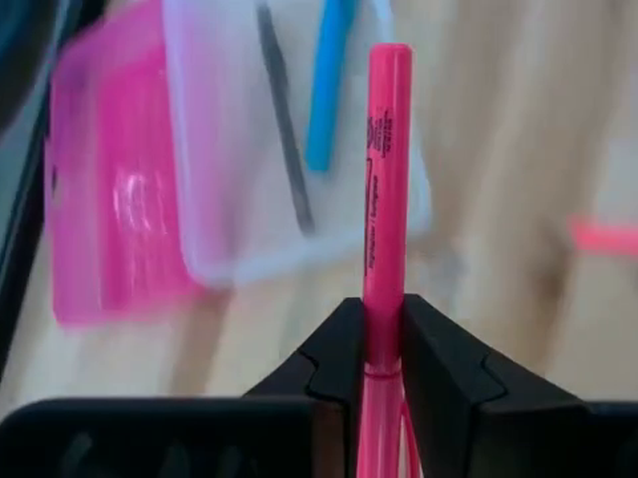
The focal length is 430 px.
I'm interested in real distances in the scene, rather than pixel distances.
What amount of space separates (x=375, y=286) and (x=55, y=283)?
28.1cm

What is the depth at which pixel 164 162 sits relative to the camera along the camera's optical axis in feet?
1.009

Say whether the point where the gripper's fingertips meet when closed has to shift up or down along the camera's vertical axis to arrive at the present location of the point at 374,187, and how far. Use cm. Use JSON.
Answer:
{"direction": "up", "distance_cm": 3.1}

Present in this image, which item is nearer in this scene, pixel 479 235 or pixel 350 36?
pixel 479 235

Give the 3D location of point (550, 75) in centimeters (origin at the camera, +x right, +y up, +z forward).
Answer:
(10.5, 7.4, 18.7)

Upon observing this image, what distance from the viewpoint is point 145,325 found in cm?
29.8

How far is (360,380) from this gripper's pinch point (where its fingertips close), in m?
0.031

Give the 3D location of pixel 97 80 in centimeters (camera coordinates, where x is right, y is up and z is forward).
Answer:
(-17.8, 12.8, 35.8)

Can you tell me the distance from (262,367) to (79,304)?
14.5 centimetres

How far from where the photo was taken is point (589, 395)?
0.161 meters

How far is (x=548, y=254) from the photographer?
177mm

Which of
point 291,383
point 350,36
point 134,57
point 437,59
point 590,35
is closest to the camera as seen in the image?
point 291,383

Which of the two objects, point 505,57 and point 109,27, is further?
point 109,27

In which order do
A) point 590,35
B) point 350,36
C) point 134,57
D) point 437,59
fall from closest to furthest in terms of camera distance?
point 590,35, point 437,59, point 350,36, point 134,57

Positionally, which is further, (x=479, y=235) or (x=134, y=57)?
(x=134, y=57)

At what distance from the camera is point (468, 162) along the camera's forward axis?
20.1 centimetres

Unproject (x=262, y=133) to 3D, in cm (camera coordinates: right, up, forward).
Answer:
(-3.4, 6.4, 26.3)

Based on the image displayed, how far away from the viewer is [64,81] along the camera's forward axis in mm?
350

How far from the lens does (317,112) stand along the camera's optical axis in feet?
0.756

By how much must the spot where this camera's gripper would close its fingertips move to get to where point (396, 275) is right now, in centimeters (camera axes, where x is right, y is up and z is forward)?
(0.0, 1.2, -1.3)

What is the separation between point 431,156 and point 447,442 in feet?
0.535

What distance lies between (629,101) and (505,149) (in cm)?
5.1

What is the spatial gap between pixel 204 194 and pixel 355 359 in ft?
0.637

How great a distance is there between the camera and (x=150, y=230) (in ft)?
0.995

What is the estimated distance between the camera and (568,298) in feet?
0.559

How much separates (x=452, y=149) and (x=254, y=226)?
11.8 cm

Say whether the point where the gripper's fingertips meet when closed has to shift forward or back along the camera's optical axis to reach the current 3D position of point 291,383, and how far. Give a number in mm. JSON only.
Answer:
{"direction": "back", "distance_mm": 45}
